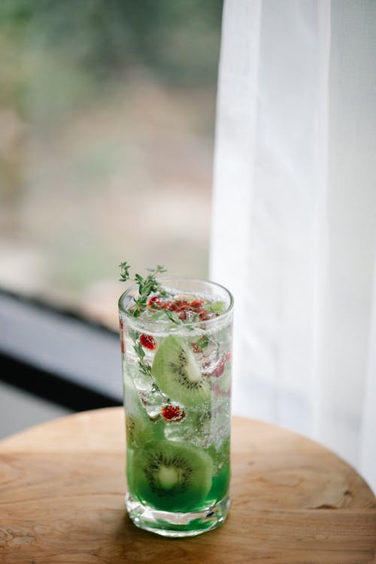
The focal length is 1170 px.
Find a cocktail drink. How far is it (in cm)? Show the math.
Pixel: (177, 404)
Edge pixels: (175, 277), (177, 535)
Apparent size = √((177 − 175)² + (535 − 277)²) = 258 px
True size ≈ 15.7 cm
Distance from the camera = focal length × true size / apparent size = 1170 × 15.7 / 258 = 71.2 cm
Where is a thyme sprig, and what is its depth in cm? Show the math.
Pixel: (143, 286)
Edge pixels: (125, 261), (145, 309)
Apparent size = √((145 − 125)² + (309 − 261)²) = 52 px
True size ≈ 3.2 cm
Distance from the camera = focal length × true size / apparent size = 1170 × 3.2 / 52 = 72.0 cm
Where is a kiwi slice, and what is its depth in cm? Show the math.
Pixel: (171, 475)
Edge pixels: (131, 471), (210, 480)
Apparent size = √((210 − 131)² + (480 − 471)²) = 80 px
True size ≈ 4.9 cm
Distance from the camera = focal length × true size / apparent size = 1170 × 4.9 / 80 = 71.7 cm
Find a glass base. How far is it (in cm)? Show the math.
Pixel: (177, 519)
Edge pixels: (129, 517), (224, 520)
Apparent size = √((224 − 129)² + (520 − 517)²) = 95 px
True size ≈ 6.0 cm
Distance from the camera = focal length × true size / apparent size = 1170 × 6.0 / 95 = 73.9 cm
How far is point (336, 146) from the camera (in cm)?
79.9
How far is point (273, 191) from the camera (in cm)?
85.3
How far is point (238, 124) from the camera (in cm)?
84.0
